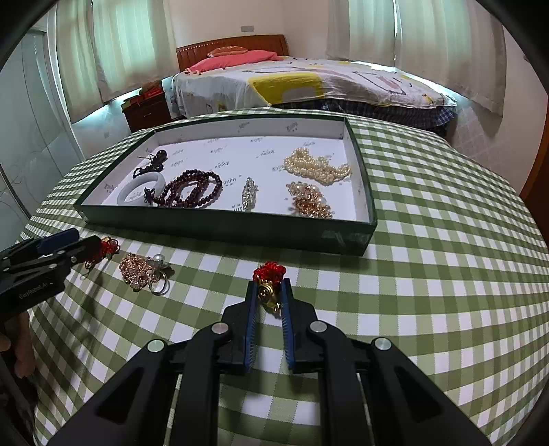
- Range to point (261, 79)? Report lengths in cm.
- 42.6 cm
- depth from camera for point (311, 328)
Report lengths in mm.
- 72 mm
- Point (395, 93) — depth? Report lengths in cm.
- 60.9 cm
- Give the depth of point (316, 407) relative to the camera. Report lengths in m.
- 0.083 m
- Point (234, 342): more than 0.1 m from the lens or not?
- No
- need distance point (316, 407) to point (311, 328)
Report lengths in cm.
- 6.0 cm
